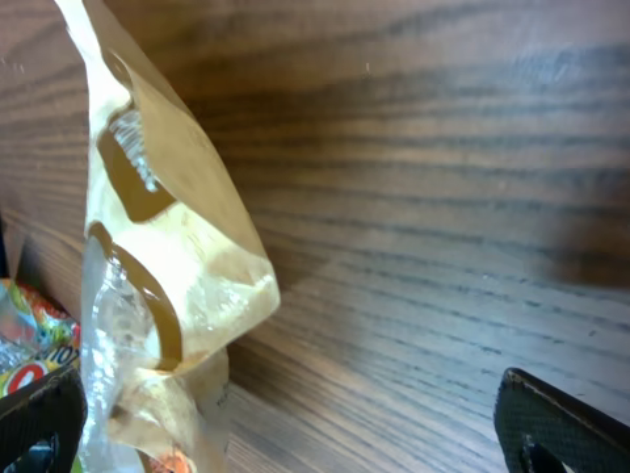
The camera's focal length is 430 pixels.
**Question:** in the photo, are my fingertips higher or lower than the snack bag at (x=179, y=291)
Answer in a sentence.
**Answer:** The fingertips are lower in the photo.

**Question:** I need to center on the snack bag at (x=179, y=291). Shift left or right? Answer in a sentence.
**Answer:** Aligning the TCP with the snack bag at (x=179, y=291) requires a shift to the left.

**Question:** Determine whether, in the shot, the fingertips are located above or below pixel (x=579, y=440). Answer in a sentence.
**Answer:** The fingertips appear above pixel (x=579, y=440) in the shot.

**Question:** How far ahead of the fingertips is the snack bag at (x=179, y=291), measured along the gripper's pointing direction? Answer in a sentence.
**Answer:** Projected onto the approach axis, the distance from the fingertips to the snack bag at (x=179, y=291) comes to 2.2cm.

